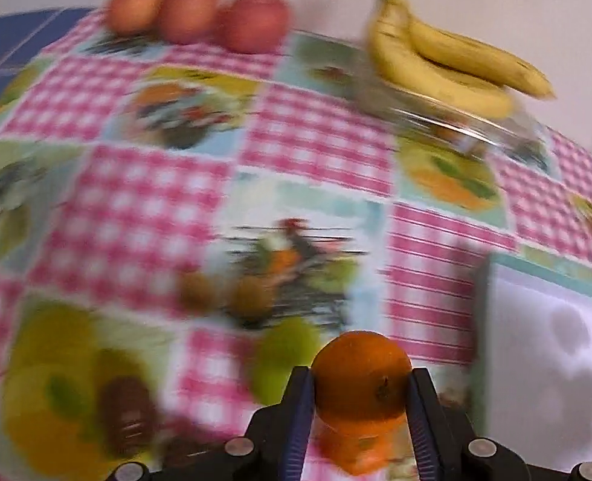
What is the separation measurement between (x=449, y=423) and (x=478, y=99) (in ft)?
1.024

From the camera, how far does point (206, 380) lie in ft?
0.649

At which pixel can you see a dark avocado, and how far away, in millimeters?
(128,415), 154 millimeters

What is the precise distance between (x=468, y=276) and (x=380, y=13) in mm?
242

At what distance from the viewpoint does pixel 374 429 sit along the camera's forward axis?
0.106 m

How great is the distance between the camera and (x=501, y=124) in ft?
1.001

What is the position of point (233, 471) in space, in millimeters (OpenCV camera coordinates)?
(-14, 45, 64)

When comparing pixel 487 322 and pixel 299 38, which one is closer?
pixel 487 322

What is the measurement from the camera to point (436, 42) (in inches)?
11.64

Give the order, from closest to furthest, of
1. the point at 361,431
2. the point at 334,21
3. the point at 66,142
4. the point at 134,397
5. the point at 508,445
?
the point at 361,431 < the point at 134,397 < the point at 508,445 < the point at 66,142 < the point at 334,21

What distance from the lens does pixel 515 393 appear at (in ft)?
0.709

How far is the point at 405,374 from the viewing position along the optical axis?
10.6cm

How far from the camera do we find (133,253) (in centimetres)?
23.0

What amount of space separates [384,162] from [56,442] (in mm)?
315

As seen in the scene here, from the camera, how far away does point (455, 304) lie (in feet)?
0.823

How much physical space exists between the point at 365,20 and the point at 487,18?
150 mm

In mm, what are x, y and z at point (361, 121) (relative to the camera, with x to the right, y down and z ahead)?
(59, -114, 337)

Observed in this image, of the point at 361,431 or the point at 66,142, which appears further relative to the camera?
the point at 66,142
